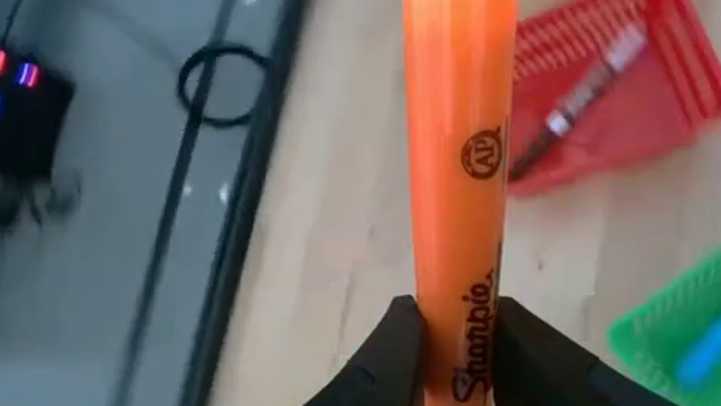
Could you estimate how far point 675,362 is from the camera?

~285 mm.

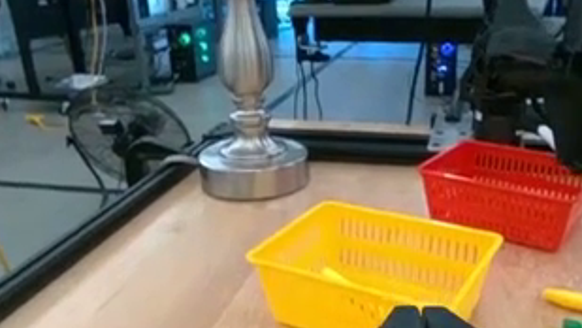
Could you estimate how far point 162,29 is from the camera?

~4627 mm.

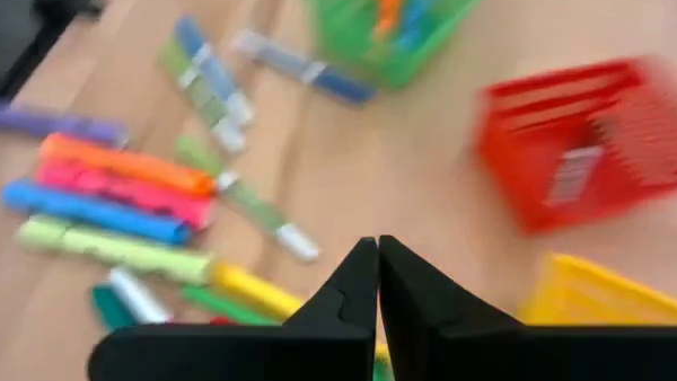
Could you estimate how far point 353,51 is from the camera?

~321 mm.

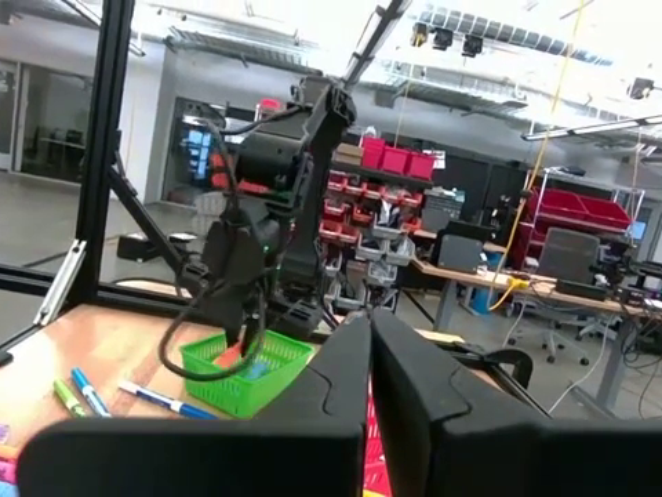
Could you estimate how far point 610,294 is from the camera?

~2407 mm.

